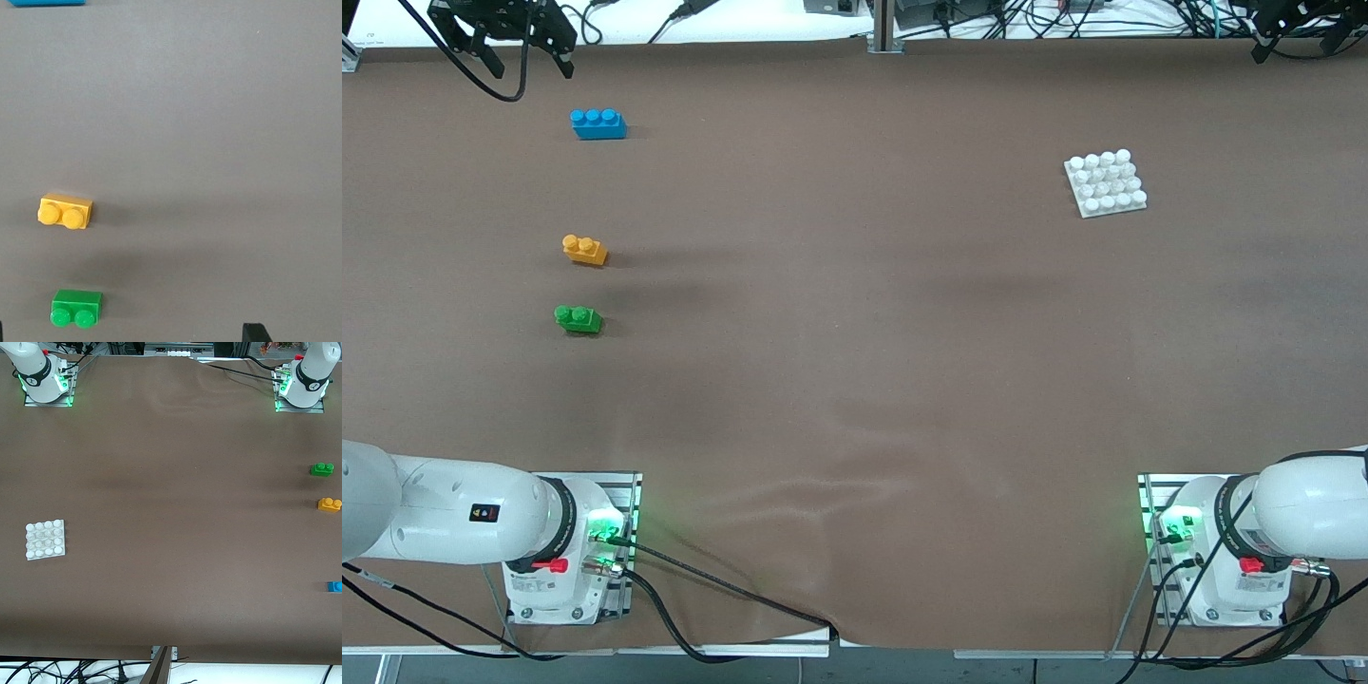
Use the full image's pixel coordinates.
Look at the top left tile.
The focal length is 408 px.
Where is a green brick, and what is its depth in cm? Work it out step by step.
Position in the image: (76, 307)
Endpoints: (51, 306), (101, 311)
Size in pixels = √((101 − 51)² + (311 − 306)²) = 50 px
True size ≈ 6.7 cm
Depth = focal length × true size / size in pixels = 408 × 6.7 / 50 = 54.7 cm
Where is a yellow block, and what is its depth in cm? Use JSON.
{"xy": [66, 213], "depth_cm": 51.2}
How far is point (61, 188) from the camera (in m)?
0.561
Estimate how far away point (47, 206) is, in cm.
51.2
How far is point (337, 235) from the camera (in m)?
0.573
